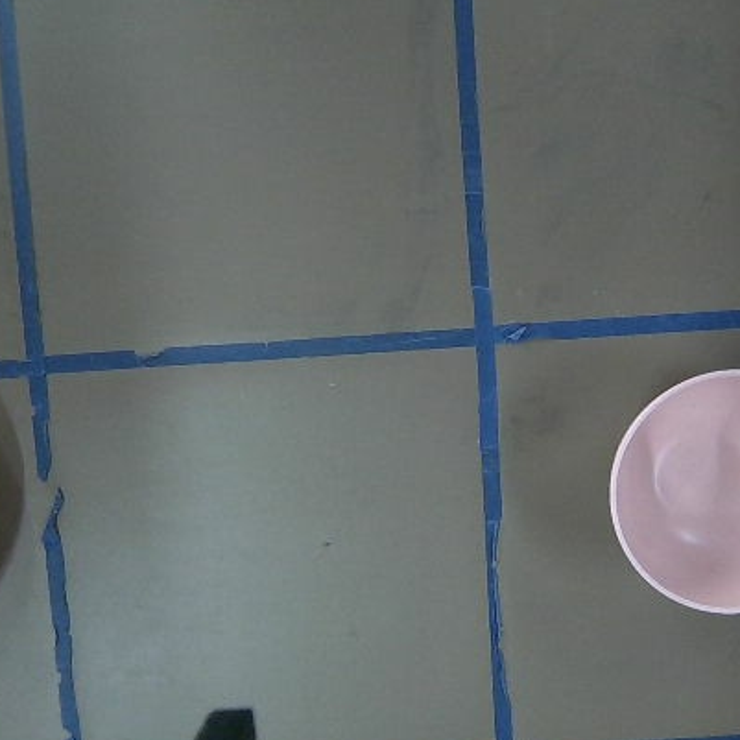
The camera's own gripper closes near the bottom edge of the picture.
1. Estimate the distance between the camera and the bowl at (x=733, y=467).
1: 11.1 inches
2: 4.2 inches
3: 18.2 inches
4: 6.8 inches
3
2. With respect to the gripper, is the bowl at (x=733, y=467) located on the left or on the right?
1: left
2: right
2
